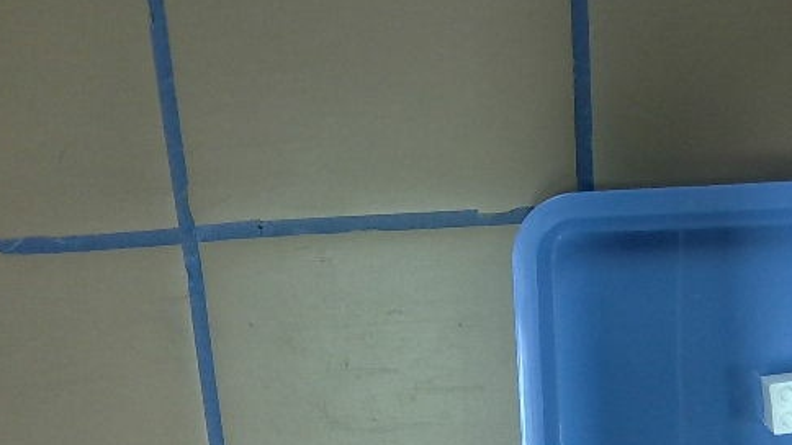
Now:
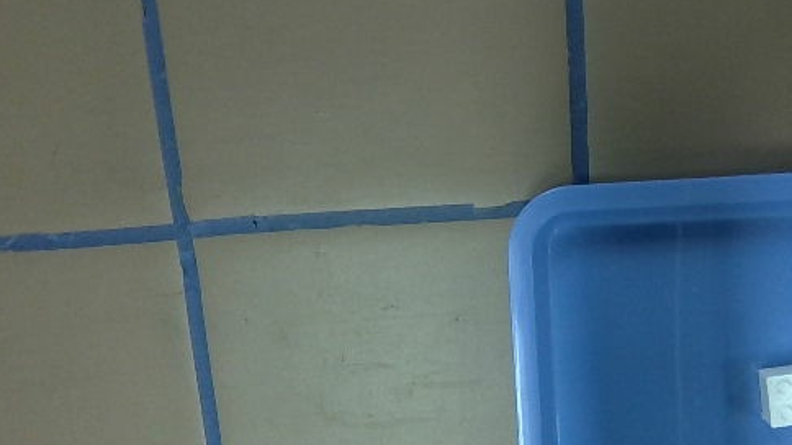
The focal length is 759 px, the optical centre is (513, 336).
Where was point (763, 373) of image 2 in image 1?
[766, 380]
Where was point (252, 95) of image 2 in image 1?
[259, 101]
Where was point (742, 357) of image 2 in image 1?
[744, 364]
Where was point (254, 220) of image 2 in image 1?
[259, 224]
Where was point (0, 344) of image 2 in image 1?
[5, 346]
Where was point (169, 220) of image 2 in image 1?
[174, 223]
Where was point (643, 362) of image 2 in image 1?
[646, 368]
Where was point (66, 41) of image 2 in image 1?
[74, 46]
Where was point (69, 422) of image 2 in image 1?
[73, 425]
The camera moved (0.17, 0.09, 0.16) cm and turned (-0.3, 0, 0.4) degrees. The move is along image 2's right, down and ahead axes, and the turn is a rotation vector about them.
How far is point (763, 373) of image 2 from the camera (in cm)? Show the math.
Same point in image 1: (766, 380)
Lens distortion: small
Corrected for the turn = (766, 380) rotated by (0.3, 0, -0.4) degrees = (766, 374)
Parallax in x = 766 - 763 = 3 px, too small to triangulate
Depth: about 45.2 cm
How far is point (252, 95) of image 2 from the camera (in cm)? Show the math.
Same point in image 1: (259, 101)
Lens distortion: small
Corrected for the turn = (259, 101) rotated by (0.3, 0, -0.4) degrees = (257, 98)
Parallax in x = 257 - 252 = 5 px, too small to triangulate
Depth: about 44.1 cm
